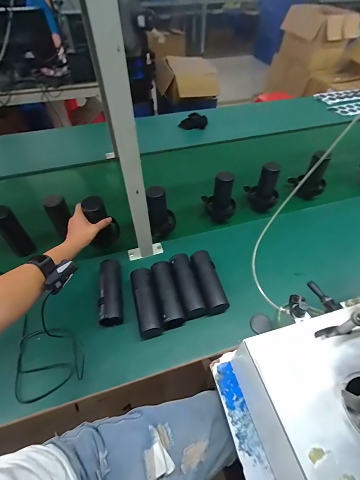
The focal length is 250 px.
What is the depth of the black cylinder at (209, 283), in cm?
64.3
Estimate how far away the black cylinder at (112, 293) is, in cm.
62.8
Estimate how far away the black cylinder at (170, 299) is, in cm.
62.1
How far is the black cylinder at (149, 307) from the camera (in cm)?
60.8
